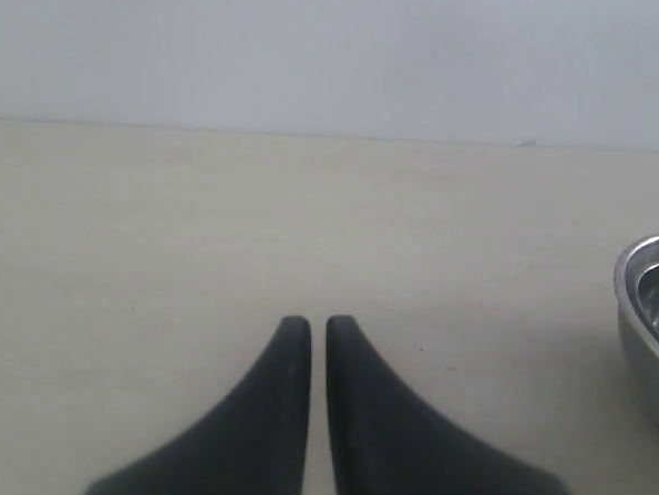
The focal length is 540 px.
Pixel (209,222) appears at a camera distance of 488 mm.
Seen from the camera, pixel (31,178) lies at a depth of 517 mm.
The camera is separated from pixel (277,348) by 111 mm.
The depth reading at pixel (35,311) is 372 mm.
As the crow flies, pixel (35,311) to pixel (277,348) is 323 mm.
